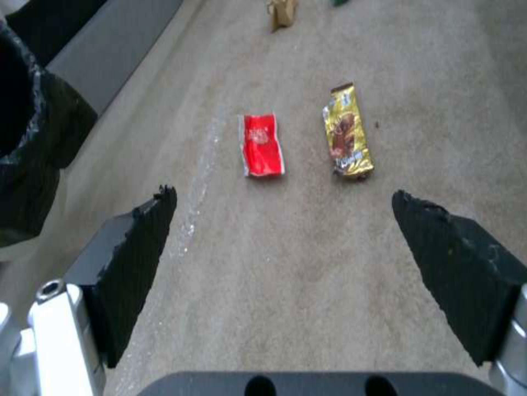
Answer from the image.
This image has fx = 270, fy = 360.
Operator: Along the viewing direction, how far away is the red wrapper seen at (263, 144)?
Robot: Approx. 57.3 centimetres
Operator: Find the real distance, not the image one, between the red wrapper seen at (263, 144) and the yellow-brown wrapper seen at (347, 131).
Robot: Approx. 17.7 centimetres
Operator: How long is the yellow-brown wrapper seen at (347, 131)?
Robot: Approx. 20.3 centimetres
